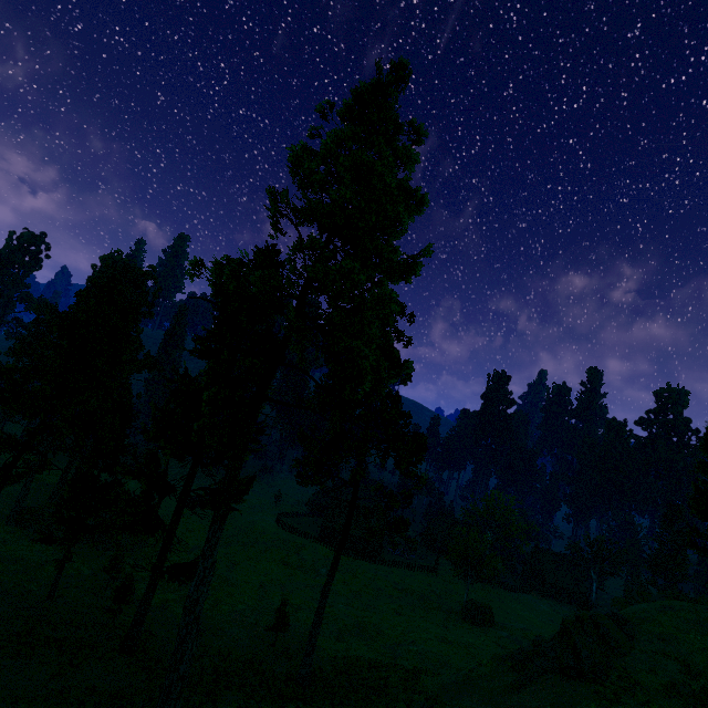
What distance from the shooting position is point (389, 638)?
117ft

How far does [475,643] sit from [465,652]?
11.2ft

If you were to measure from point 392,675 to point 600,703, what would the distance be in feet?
47.6

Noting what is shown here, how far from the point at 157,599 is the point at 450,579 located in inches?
1878

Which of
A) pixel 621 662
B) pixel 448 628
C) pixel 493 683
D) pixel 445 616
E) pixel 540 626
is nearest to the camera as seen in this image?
pixel 621 662

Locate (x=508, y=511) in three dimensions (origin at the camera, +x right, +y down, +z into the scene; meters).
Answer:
(28.28, 28.89, 64.88)

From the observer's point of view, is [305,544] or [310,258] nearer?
[310,258]

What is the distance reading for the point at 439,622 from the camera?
4203 centimetres

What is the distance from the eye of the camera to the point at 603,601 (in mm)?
76000

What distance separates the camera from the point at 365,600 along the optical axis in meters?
46.4

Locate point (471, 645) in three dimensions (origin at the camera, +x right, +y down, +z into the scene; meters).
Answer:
(11.92, 29.49, 35.81)

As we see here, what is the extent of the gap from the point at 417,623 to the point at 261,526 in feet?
100

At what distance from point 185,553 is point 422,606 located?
3206cm

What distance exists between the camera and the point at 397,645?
112ft

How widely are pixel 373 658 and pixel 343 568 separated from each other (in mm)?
24650

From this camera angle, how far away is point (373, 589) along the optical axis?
50.3 metres

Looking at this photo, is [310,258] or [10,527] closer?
[310,258]

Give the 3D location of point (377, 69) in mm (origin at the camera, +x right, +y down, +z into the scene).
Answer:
(1615, -19338, 24031)

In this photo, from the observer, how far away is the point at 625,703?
20438mm

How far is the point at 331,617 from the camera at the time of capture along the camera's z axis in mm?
38406

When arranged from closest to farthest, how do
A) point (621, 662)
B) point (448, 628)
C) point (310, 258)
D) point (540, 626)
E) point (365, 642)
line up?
1. point (310, 258)
2. point (621, 662)
3. point (365, 642)
4. point (448, 628)
5. point (540, 626)

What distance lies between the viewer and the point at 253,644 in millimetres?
30094

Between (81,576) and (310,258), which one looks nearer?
(310,258)
